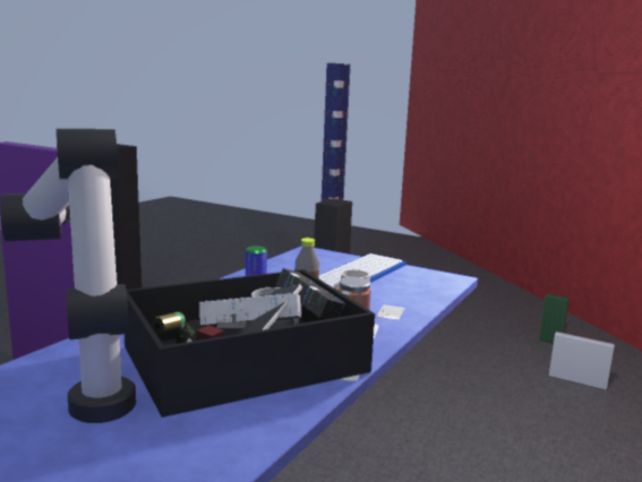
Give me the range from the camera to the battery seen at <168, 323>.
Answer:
116.8 centimetres
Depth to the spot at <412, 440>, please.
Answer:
249.4 centimetres
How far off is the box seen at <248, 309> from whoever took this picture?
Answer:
115.5 centimetres
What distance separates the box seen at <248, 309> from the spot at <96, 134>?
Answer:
40.7 centimetres
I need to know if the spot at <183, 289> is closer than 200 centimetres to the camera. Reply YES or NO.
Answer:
YES
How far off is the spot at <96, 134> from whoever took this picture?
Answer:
97.8 centimetres
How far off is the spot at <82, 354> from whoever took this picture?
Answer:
97.4 centimetres
